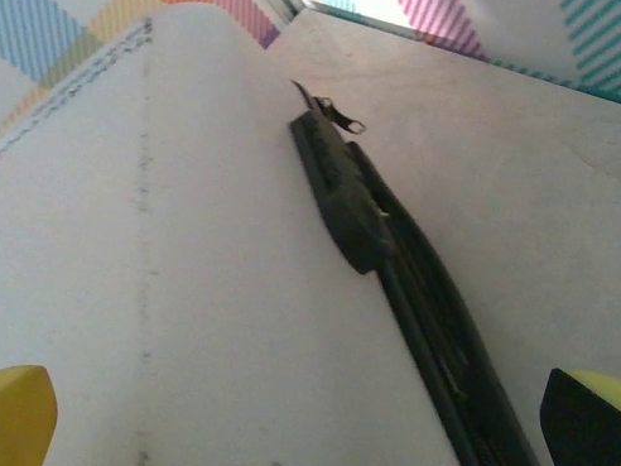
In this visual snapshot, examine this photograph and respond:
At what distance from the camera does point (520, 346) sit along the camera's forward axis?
27.1cm

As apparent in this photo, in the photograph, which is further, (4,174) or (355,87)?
(355,87)

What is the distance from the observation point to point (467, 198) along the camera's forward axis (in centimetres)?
33.3

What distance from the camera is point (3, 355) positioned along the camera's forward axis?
0.491 ft

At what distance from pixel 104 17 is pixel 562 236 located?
21.35 inches

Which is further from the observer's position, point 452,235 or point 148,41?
point 452,235

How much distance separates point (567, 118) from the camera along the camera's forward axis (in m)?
0.32

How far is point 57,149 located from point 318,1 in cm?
45.6

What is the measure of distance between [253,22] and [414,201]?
1.389 ft

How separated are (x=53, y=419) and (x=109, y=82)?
159 mm

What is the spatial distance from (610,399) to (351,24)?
504mm

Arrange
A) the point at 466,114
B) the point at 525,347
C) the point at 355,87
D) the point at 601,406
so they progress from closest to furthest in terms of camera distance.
the point at 601,406
the point at 525,347
the point at 466,114
the point at 355,87

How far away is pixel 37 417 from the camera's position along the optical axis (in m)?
0.09

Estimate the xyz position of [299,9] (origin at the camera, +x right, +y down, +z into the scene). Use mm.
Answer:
(-14, -289, 627)

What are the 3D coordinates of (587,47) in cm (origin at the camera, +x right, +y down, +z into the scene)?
(16.8, -11.3, 30.0)

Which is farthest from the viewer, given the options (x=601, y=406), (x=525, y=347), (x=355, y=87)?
(x=355, y=87)

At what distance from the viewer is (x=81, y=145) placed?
0.635 feet

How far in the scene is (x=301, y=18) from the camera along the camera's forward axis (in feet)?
1.94

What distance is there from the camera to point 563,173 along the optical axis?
302mm

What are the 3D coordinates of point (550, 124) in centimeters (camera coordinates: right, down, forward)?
(15.6, -7.1, 32.3)

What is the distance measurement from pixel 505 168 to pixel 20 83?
53.5 cm

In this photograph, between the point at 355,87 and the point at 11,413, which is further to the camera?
the point at 355,87

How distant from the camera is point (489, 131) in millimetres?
349
